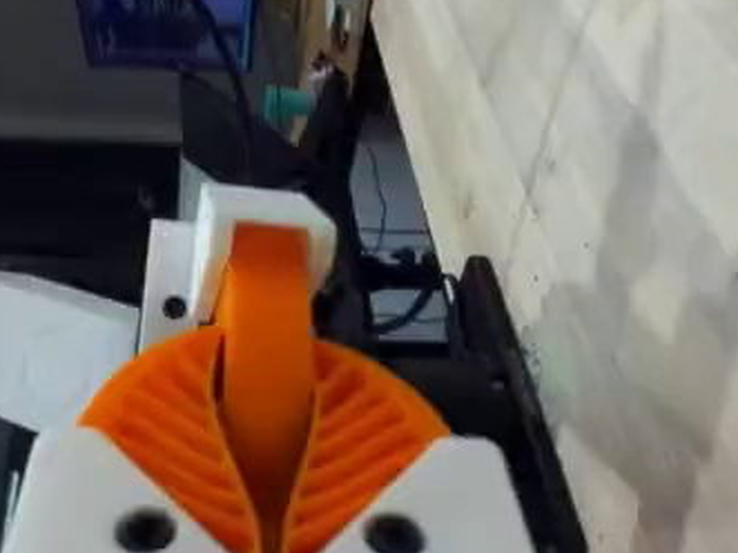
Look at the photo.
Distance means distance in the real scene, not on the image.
- Next, the distance between the point at (569, 458) and the point at (442, 39). No need to be exact. Write numbers in words.
- Thirty-five centimetres.
- Which sits in front relative to the camera, the point at (172, 201) or the point at (442, 39)?
- The point at (442, 39).
- Quick check: how far is the point at (30, 148) from the point at (489, 212)? No need to be exact. Write numbers in words.
- Three hundred sixty-two centimetres.
- How much distance separates the camera from the point at (52, 45)? No need to be exact. Write numbers in words.
- Three hundred thirty-five centimetres.
- Is the point at (489, 212) farther from the camera than the point at (632, 306)?
- Yep.
- need distance the point at (632, 306) to the point at (172, 201)
No need to be exact. Write numbers in words.
- Three hundred sixty centimetres.
- How far off is the point at (30, 148) from whoever took this picture? No need to be exact. Write numbers in words.
- Three hundred sixty-eight centimetres.
- depth of the point at (569, 458)
No need to be exact. Write numbers in words.
- Forty centimetres.
